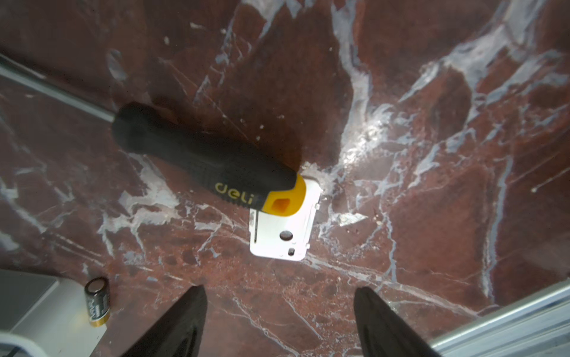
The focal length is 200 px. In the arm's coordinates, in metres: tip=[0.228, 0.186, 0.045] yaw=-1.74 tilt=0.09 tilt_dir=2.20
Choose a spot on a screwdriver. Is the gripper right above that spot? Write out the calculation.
Screwdriver: at (203, 160)
Spot straight below the gripper: (283, 232)
Gap right in the image ~ -0.033 m
Gap up in the image ~ 0.055 m
Image right, in the arm's axes = (cos(yaw), sin(yaw)) = (cos(-1.74), sin(-1.74)) = (-0.168, -0.986)
Image up, in the arm's axes = (-sin(yaw), cos(yaw)) = (0.986, -0.168)
Move = gap right * image right + gap up * image up = -0.033 * (-0.168, -0.986) + 0.055 * (0.986, -0.168) = (0.060, 0.023) m
Target = tip + move = (0.228, 0.186) + (0.060, 0.023) = (0.288, 0.209) m
Distance to move = sqrt(0.060**2 + 0.023**2) = 0.064 m
Lined up (within 0.02 m)? 0.064 >= 0.02, so no
